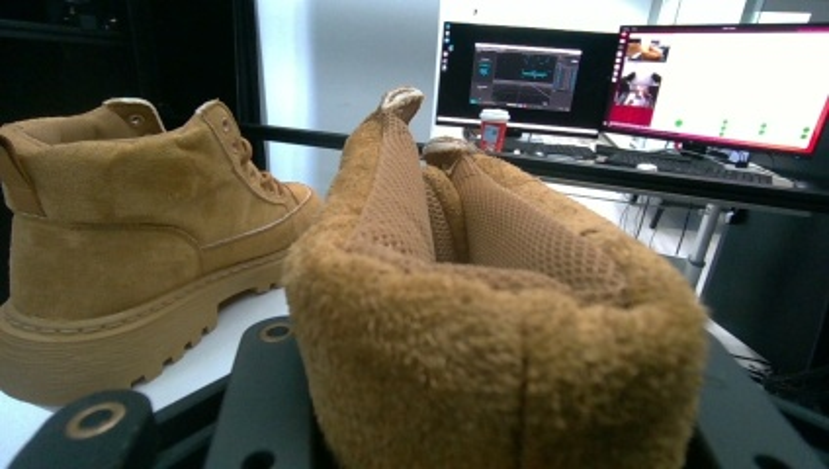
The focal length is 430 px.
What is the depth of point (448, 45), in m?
1.505
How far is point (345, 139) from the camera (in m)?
1.137
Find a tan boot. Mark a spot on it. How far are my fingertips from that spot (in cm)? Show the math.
Where the fingertips would meet: pixel (447, 258), depth: about 11.2 cm
Tan boot: pixel (157, 229), depth: about 22.9 cm
Ahead = object depth - fingertip depth = 22.9 - 11.2 = 11.7 cm
Right of the fingertips: about -14.7 cm
Down from the fingertips: about -0.9 cm
Distance = sqrt(ahead^2 + right^2 + down^2) = sqrt(11.7^2 + (-14.7)^2 + (-0.9)^2) = 18.8 cm
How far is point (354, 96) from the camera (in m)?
1.623
